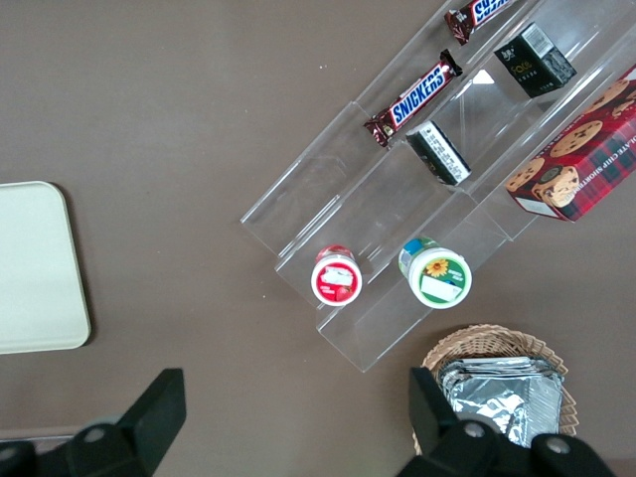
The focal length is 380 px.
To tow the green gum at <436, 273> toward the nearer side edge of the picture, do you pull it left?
No
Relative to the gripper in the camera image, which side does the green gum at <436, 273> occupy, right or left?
Right
